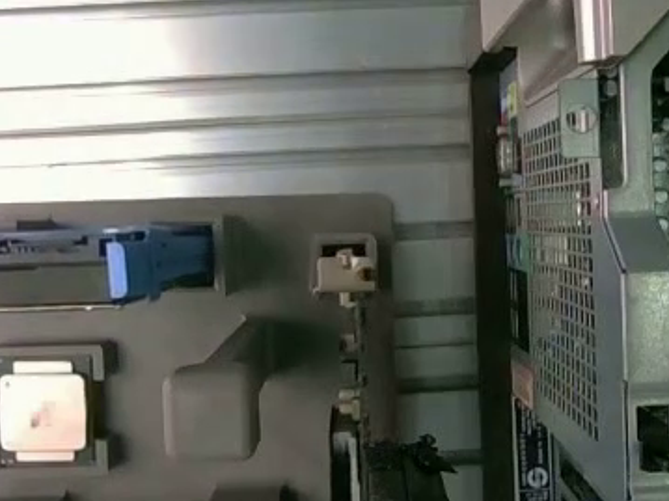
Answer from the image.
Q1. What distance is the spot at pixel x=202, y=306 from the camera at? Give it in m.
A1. 0.376 metres

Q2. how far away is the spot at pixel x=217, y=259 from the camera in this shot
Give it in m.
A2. 0.336 metres

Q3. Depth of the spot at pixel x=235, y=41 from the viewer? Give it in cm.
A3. 37.7 centimetres

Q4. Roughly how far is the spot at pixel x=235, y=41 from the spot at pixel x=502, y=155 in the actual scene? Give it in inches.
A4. 5.8 inches

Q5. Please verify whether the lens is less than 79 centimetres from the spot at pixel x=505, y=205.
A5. yes

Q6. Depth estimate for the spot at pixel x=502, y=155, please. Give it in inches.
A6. 13.6 inches

